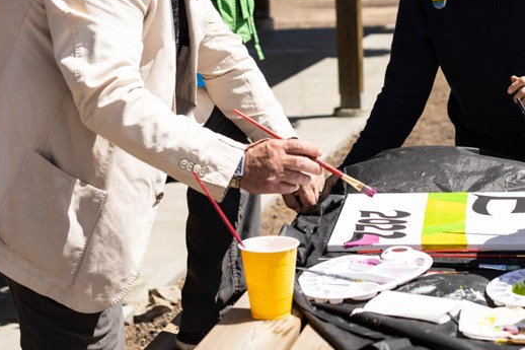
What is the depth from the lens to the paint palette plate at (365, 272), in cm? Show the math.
Edge pixels: (297, 284), (433, 262)
Real size across the view ≈ 31.8 cm
Size in the image = √((433 − 297)² + (284 − 262)²) = 138 px
Focal length ≈ 1080 px
Depth = focal length × real size ÷ size in the image = 1080 × 31.8 ÷ 138 = 248.9 cm
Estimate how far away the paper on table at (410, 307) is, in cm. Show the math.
Edge pixels: (369, 301), (458, 313)
Real size across the view ≈ 19.2 cm
Size in the image = √((458 − 369)² + (313 − 301)²) = 90 px
Depth = focal length × real size ÷ size in the image = 1080 × 19.2 ÷ 90 = 230.4 cm
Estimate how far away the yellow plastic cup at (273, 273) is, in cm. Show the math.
Edge pixels: (269, 235), (269, 320)
Real size across the view ≈ 18.1 cm
Size in the image = 320 − 235 = 85 px
Depth = focal length × real size ÷ size in the image = 1080 × 18.1 ÷ 85 = 230.0 cm
